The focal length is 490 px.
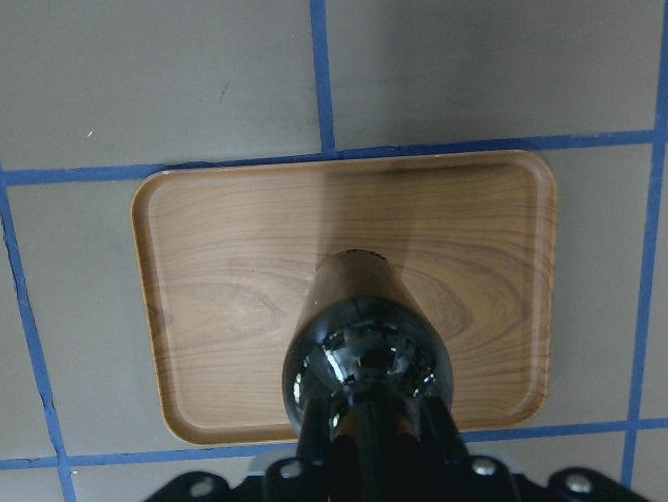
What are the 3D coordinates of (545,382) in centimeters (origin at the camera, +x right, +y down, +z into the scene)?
(17.3, 10.8, 39.9)

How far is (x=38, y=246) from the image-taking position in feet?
1.215

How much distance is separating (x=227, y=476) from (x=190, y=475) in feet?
1.143

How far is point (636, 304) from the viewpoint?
0.389 metres

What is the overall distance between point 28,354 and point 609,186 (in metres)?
0.471

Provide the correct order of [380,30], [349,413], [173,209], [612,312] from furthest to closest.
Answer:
[612,312], [173,209], [380,30], [349,413]

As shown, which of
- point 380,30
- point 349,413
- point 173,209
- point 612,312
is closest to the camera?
point 349,413

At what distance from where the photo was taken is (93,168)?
357mm

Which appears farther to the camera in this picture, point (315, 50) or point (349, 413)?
point (315, 50)

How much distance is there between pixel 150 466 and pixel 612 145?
45.1 cm

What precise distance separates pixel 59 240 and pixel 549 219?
371 mm

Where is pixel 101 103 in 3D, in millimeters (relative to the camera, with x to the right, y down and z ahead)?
(-165, -104, 347)

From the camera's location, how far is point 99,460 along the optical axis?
1.361 feet

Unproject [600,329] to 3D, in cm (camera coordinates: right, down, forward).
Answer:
(21.5, 6.4, 39.4)

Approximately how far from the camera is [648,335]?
0.396m

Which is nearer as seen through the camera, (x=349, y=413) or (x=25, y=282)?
(x=349, y=413)

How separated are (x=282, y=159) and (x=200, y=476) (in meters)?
0.275

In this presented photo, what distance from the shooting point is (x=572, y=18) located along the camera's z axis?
1.108 feet

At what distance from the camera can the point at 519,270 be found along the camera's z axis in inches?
14.90

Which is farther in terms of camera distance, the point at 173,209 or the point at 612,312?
the point at 612,312

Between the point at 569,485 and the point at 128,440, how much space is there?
395 mm

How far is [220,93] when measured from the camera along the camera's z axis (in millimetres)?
346

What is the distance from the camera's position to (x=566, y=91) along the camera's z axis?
1.145ft
